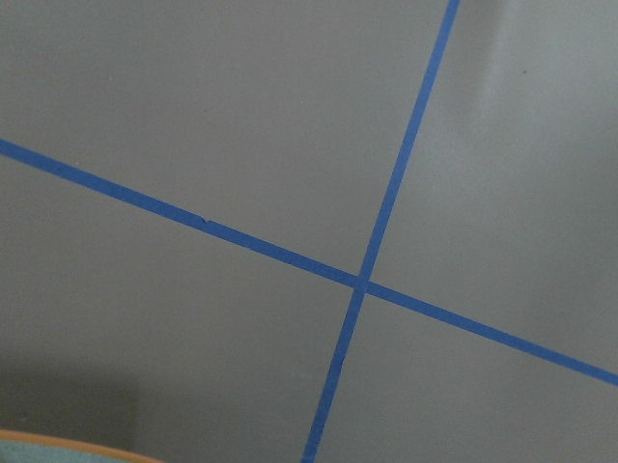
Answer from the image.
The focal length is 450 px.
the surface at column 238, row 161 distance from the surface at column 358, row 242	12 cm
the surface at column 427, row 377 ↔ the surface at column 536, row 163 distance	22 cm
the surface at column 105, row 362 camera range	31 cm
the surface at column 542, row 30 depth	44 cm
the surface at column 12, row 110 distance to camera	31 cm
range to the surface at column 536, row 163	42 cm
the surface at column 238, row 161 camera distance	35 cm
